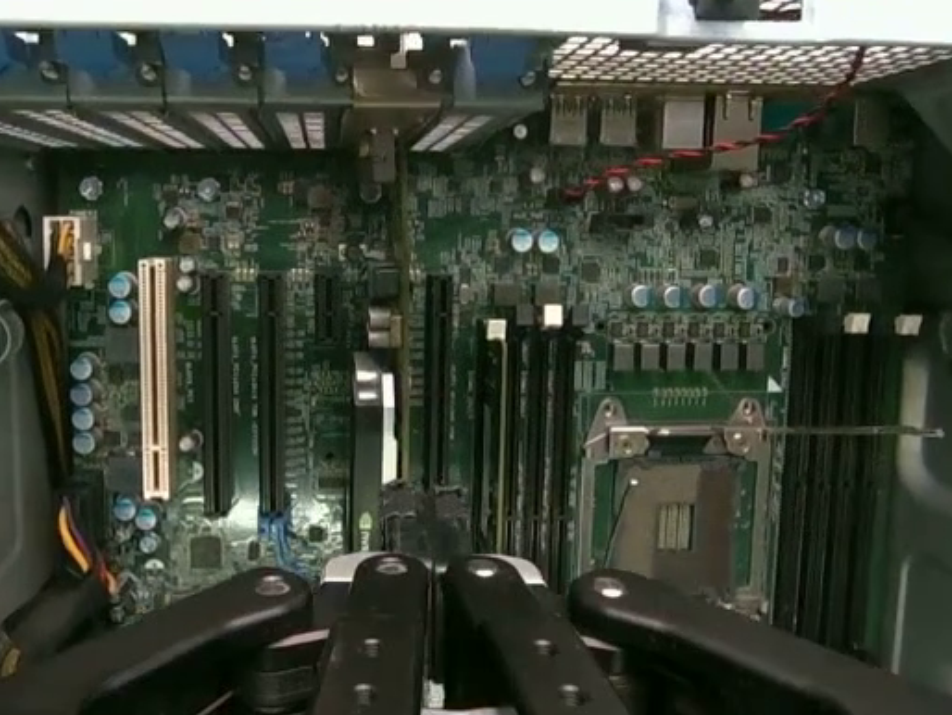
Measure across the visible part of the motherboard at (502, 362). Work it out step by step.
Real span ≈ 27.5 cm
Endpoints: (71, 364), (792, 362)
Apparent span = sqrt((792 - 71)^2 + (364 - 362)^2) = 721 px
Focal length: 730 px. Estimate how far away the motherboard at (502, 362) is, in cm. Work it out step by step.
Depth = focal length * real span / apparent span = 730 * 27.5 / 721 = 27.8 cm
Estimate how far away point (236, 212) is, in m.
0.27
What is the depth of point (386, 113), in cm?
16.8
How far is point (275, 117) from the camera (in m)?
0.18
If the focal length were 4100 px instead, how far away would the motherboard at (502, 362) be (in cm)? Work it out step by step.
Depth = focal length * real span / apparent span = 4100 * 27.5 / 721 = 156.4 cm
